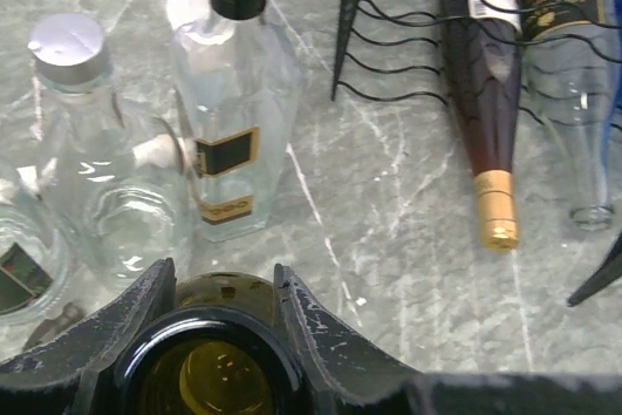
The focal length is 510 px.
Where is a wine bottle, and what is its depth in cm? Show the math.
Pixel: (479, 18)
Edge pixels: (449, 101), (518, 101)
Size in the image = 518 − 449 = 69 px
Actual size ≈ 5.9 cm
Depth = focal length × actual size / size in the image = 510 × 5.9 / 69 = 43.6 cm
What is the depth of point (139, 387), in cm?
8.8
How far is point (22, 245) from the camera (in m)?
0.32
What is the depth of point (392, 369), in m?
0.08
